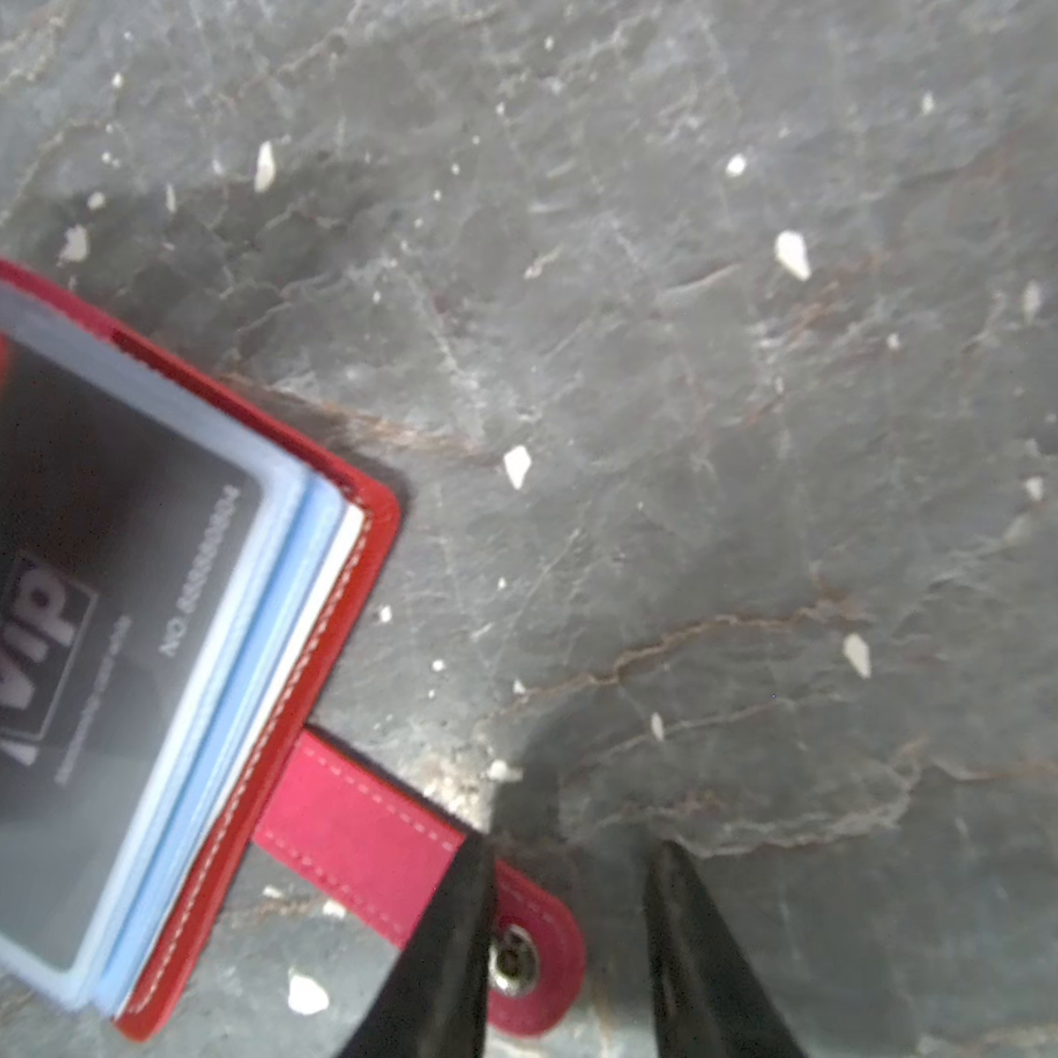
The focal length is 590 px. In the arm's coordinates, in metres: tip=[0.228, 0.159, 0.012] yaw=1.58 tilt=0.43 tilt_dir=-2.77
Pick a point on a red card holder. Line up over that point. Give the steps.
Red card holder: pixel (357, 835)
Spot straight below the gripper: (569, 848)
Offset right in the picture ≈ -0.037 m
Offset up in the picture ≈ 0.001 m
Picture right, in the arm's axes = (cos(yaw), sin(yaw)) = (cos(1.58), sin(1.58)) = (-0.009, 1.000)
Picture up, in the arm's axes = (-sin(yaw), cos(yaw)) = (-1.000, -0.009)
Move = offset right · picture right + offset up · picture up = -0.037 · (-0.009, 1.000) + 0.001 · (-1.000, -0.009) = (-0.001, -0.037) m
Target = tip + move = (0.228, 0.159) + (-0.001, -0.037) = (0.227, 0.122) m
Distance to move = √((-0.001)² + (-0.037)²) = 0.037 m
Lined up before the move (within 0.02 m)? 0.037 ≥ 0.02, so no
